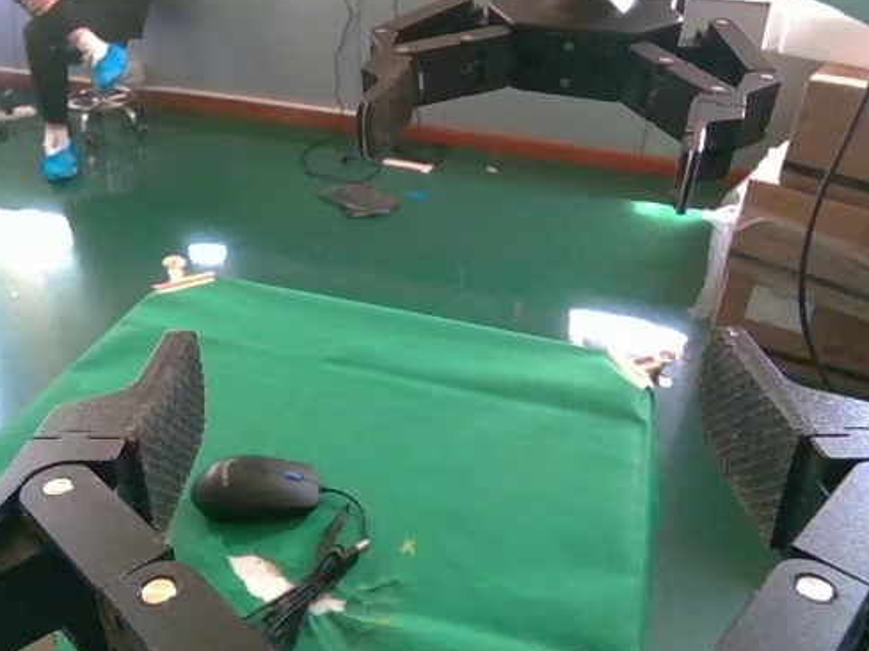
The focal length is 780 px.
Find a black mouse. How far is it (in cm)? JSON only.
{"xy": [249, 488], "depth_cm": 65.0}
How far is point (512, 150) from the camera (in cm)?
338.5
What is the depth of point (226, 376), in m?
0.82
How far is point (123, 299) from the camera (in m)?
2.37
